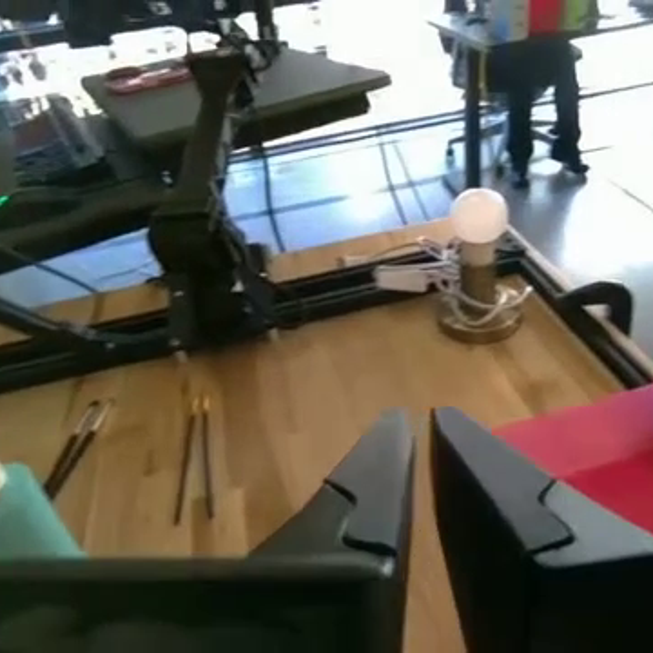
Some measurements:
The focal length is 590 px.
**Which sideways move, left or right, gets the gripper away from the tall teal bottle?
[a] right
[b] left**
[a]

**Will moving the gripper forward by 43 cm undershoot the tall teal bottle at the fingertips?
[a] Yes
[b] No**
[b]

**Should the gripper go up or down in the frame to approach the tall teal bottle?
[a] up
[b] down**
[b]

